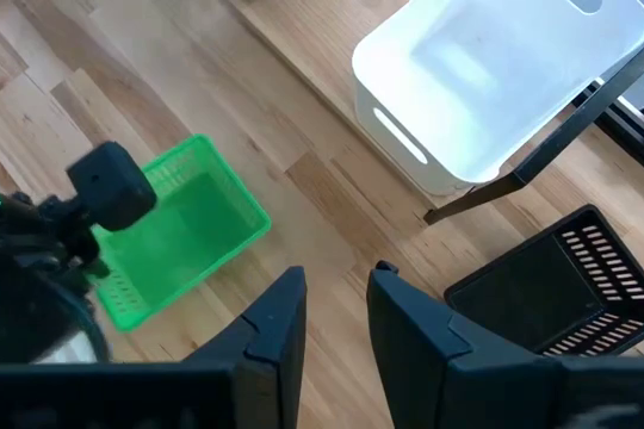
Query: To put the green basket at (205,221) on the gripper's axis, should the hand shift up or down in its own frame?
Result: down
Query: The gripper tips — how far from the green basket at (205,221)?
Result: 309 mm
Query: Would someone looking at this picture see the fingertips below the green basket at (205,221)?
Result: yes
